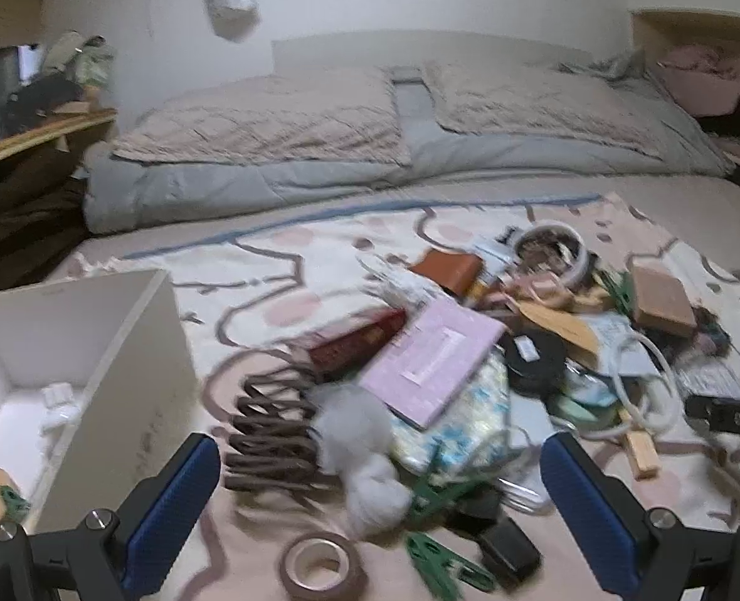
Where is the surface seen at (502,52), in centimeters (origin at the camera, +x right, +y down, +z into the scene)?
(44.5, -86.2, 106.9)

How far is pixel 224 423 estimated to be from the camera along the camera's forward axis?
0.872ft

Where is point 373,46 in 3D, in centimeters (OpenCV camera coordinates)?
(0.7, -80.5, 102.5)

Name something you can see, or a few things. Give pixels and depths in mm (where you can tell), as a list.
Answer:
- pink notebook [434,358]: 257 mm
- white box [86,374]
- grey quilt [297,182]: 774 mm
- tape roll [323,578]: 149 mm
- brown spiral hair tie [271,437]

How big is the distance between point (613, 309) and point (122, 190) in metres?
0.887

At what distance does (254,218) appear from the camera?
742 millimetres

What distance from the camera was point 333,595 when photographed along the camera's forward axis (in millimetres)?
139

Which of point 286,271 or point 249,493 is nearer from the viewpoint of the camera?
point 249,493

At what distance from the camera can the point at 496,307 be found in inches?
13.01

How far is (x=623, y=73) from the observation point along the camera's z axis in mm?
1016

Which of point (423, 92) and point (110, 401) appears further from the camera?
point (423, 92)

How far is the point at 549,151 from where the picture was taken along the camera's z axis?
828mm

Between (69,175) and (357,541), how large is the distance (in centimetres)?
92.8

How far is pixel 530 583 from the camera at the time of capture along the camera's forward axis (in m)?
0.145

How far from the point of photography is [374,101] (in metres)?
0.859

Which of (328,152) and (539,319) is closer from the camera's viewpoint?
(539,319)

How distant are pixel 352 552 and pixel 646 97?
5.051 feet

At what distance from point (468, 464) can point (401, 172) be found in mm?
721
